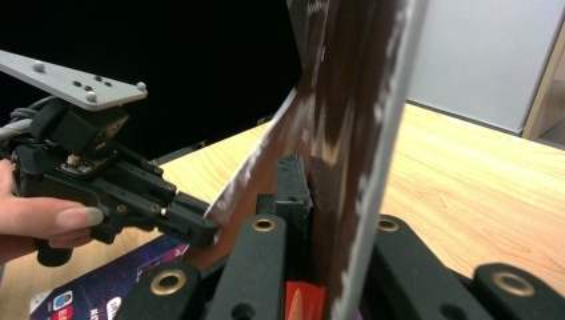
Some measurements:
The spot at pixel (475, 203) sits 29.8 cm from the camera.
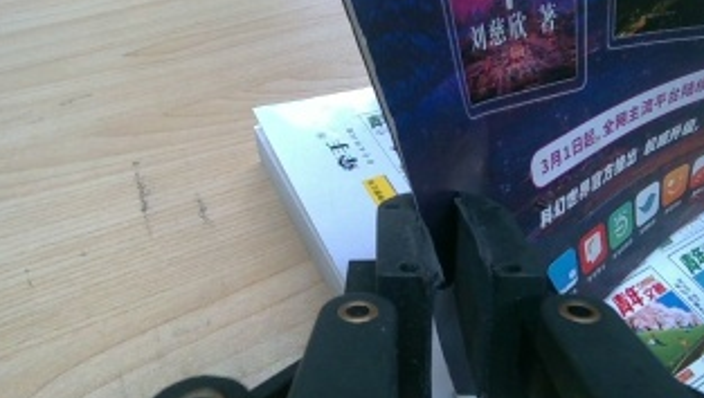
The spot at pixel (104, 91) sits 24.7 cm from the camera.
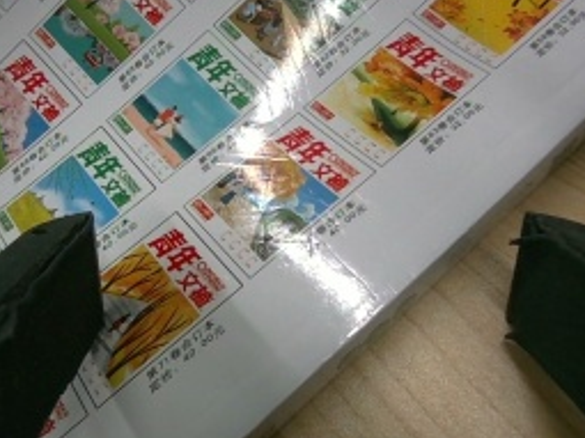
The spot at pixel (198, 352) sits 10.1 cm from the camera.
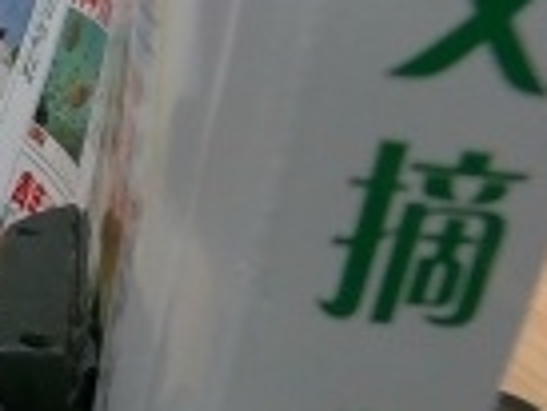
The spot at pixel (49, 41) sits 14.8 cm from the camera.
